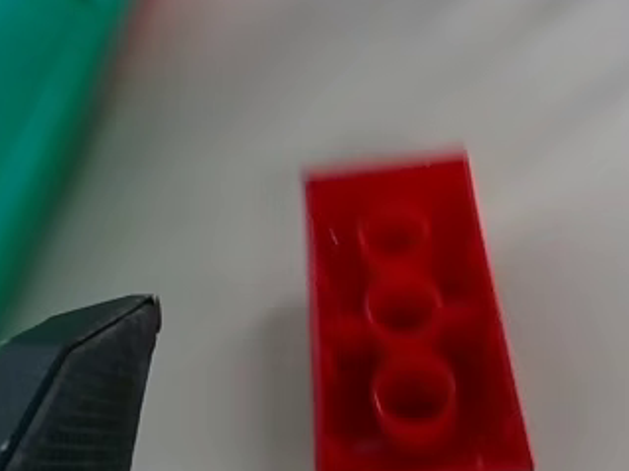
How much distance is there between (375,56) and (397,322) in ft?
0.32

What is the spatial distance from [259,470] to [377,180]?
64mm

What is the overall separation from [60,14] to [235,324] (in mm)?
88

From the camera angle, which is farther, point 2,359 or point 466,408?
point 466,408

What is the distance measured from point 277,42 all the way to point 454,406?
13.6 centimetres

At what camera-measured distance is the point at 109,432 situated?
0.08m

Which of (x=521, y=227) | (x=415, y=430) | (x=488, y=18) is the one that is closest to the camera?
(x=415, y=430)

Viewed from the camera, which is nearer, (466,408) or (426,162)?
(466,408)

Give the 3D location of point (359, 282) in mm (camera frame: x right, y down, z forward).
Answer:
(9, 9, 151)

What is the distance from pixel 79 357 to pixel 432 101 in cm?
13.9

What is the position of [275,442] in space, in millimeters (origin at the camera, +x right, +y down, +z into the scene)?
(-8, 39, 147)

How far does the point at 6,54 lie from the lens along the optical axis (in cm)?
18.0

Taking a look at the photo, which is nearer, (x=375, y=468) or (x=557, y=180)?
(x=375, y=468)

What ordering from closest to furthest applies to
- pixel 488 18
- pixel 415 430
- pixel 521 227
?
pixel 415 430 → pixel 521 227 → pixel 488 18

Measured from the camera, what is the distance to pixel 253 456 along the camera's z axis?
0.481ft

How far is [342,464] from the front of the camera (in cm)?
13.2

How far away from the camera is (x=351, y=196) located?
0.539 feet

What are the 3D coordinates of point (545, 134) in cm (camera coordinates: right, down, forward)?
(5.4, -2.4, 18.2)

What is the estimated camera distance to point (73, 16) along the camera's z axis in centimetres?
19.4

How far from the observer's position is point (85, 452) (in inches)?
3.01

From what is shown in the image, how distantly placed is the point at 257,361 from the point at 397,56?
0.10 meters

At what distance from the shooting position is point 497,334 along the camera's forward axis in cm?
12.7

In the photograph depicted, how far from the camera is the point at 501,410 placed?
0.13 meters
